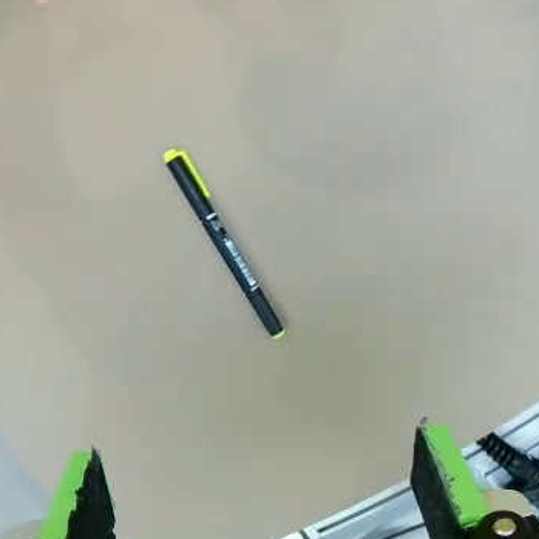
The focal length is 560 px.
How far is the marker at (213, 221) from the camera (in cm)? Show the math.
Physical size: about 13.5 cm
Opposite edges: (170, 150), (282, 335)
Size in the image = sqrt((282 - 170)^2 + (335 - 150)^2) = 216 px
Depth = focal length * physical size / size in the image = 560 * 13.5 / 216 = 35.0 cm
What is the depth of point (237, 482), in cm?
38.2
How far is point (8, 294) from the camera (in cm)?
39.0
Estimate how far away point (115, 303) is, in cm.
37.3
